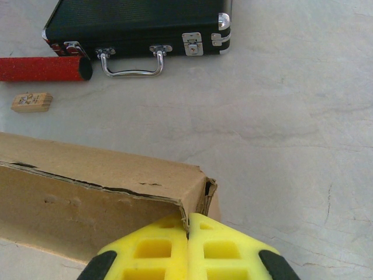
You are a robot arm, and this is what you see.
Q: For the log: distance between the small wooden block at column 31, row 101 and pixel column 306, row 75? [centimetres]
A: 41.9 centimetres
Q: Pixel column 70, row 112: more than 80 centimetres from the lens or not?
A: Nope
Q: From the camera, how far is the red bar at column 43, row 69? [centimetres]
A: 36.6 centimetres
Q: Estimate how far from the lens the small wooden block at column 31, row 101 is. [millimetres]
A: 365 millimetres
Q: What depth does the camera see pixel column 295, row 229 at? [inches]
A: 9.3 inches
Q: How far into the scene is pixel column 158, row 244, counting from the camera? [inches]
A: 2.8 inches
